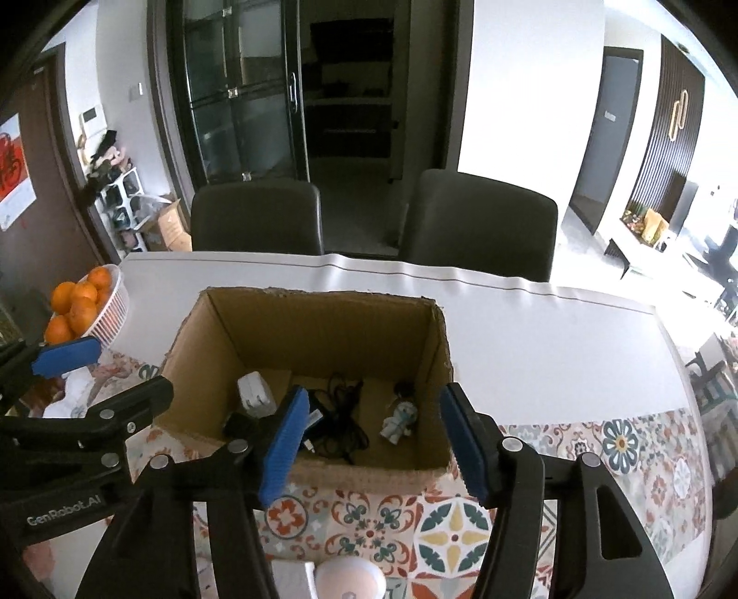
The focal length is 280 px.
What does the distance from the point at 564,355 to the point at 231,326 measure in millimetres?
478

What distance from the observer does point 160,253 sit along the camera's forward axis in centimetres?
56.6

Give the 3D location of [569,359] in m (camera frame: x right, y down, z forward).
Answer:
(0.315, 0.068, 0.375)

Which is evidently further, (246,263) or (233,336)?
(246,263)

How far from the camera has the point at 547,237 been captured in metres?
0.57

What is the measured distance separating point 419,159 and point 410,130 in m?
0.17

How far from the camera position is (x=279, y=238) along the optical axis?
56.1cm

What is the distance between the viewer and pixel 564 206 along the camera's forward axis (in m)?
1.11

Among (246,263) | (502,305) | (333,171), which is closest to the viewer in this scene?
(502,305)

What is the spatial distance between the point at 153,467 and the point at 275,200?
57.2 centimetres

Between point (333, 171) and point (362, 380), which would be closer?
point (362, 380)

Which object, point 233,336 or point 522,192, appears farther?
point 522,192

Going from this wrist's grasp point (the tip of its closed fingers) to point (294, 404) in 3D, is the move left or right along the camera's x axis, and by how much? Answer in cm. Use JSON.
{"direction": "left", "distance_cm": 3.1}

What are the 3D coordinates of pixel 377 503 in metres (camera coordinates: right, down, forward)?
(0.005, 0.199, 0.257)

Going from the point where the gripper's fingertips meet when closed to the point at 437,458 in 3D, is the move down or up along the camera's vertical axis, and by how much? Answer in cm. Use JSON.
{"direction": "down", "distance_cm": 6.7}

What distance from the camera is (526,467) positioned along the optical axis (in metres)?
0.06

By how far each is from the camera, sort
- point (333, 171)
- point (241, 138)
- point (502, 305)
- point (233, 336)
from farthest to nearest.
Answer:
1. point (333, 171)
2. point (241, 138)
3. point (502, 305)
4. point (233, 336)

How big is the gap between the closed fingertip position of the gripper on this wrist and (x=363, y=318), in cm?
13.9

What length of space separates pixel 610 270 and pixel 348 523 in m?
2.62

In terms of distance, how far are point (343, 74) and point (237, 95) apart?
6.174ft

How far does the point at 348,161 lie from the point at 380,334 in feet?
10.12

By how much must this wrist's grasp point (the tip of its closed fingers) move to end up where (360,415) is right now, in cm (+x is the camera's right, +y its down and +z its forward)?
(-1.6, 7.7, 18.3)

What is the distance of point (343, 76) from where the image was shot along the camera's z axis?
2.16m

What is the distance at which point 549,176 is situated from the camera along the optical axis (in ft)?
3.32

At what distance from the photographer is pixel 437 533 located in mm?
231

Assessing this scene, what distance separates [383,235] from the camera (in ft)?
5.89

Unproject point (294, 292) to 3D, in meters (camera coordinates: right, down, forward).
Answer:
(-0.070, -0.022, 0.248)
